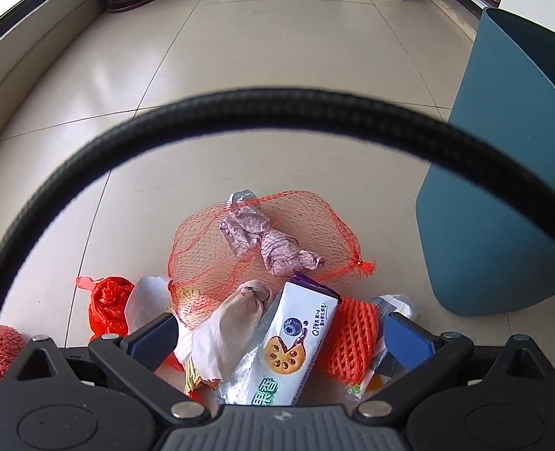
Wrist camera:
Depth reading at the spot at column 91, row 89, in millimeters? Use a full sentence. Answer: The spot at column 91, row 89 lies at roughly 605 millimetres from the camera.
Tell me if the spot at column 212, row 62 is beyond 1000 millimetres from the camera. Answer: no
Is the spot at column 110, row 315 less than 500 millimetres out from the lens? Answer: yes
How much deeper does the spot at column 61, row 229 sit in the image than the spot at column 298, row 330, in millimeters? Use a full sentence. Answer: Subtracting the depth of the spot at column 298, row 330 from that of the spot at column 61, row 229 gives 133 millimetres.
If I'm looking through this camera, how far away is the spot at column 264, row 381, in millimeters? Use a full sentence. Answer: The spot at column 264, row 381 appears at a camera distance of 263 millimetres.
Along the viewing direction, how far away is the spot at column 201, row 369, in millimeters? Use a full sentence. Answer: The spot at column 201, row 369 is at a depth of 232 millimetres.
